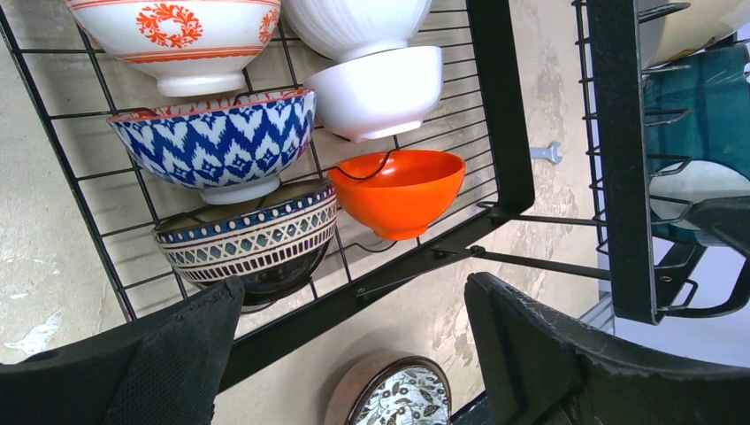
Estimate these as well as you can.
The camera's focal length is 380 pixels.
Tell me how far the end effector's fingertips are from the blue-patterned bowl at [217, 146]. Approx. 9.8 centimetres
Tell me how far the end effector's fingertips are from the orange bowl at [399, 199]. Approx. 13.0 centimetres
